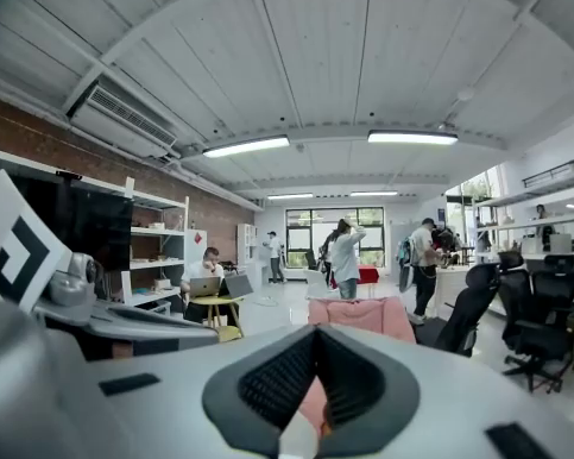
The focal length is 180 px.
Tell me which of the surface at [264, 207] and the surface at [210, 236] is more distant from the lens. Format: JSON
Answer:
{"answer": "surface at [264, 207]"}
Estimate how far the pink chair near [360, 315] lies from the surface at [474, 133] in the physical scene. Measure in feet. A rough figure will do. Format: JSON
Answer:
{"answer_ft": 10}
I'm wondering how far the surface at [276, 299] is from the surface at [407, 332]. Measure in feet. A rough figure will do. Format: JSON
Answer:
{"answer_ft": 11}
